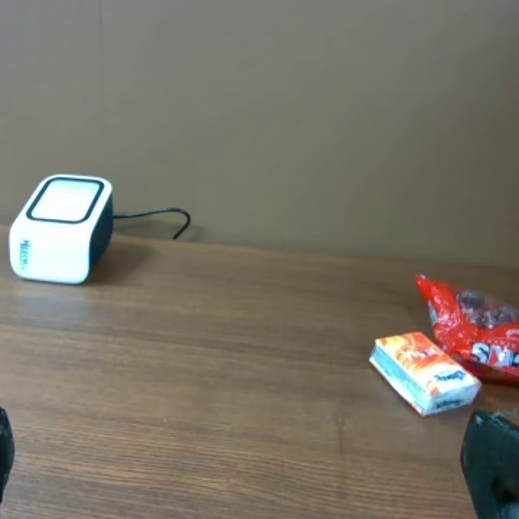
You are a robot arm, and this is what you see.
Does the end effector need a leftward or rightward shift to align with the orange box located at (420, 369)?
Right.
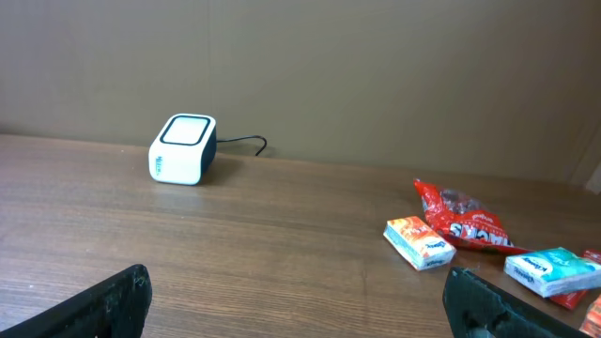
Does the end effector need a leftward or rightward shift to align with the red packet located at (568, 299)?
Right.
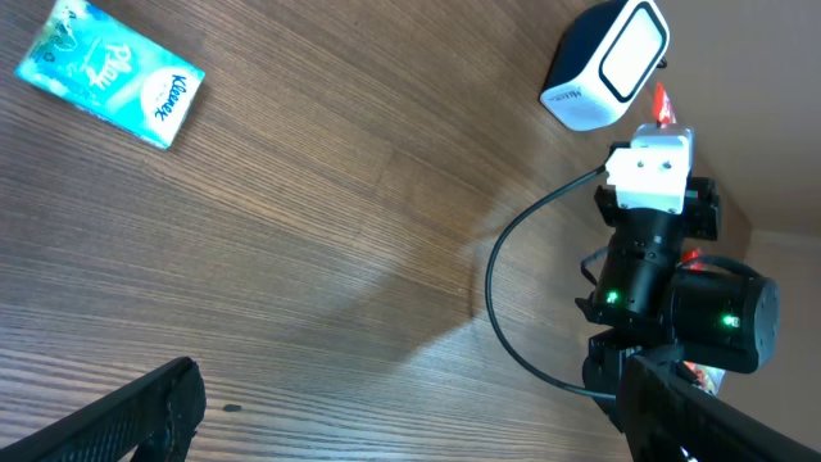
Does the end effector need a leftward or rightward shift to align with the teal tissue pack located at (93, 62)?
Left.
